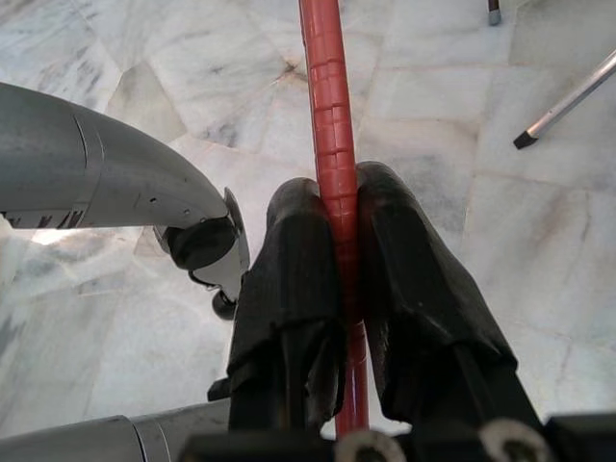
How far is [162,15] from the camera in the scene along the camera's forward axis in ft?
3.715

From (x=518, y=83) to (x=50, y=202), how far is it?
2.855ft

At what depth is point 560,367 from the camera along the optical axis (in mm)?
611

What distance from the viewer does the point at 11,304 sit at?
93.0 cm

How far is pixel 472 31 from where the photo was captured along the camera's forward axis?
34.27 inches

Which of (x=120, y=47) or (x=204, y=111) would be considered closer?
(x=204, y=111)

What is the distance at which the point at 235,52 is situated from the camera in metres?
1.011

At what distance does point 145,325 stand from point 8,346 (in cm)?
37.1

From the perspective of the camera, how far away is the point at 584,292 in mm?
640

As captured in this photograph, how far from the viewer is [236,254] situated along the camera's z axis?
1.651 feet

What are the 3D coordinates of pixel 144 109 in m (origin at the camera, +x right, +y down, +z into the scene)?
(-0.437, -0.317, 1.020)

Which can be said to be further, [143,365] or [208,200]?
[143,365]

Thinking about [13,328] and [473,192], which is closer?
[473,192]

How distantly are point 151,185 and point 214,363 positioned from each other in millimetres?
513

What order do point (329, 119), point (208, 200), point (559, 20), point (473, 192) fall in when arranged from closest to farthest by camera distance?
point (329, 119)
point (208, 200)
point (473, 192)
point (559, 20)

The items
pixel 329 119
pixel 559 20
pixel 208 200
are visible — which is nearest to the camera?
pixel 329 119

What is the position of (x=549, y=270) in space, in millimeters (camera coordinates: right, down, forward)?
(418, 75, 665)

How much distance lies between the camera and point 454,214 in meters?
0.735

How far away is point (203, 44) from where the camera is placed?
105.0 centimetres

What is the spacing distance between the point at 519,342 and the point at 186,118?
87.7 cm

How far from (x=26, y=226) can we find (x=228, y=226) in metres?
0.198

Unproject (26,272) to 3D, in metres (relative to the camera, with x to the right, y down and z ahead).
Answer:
(-0.701, 0.111, 0.948)

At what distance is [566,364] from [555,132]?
0.433 meters
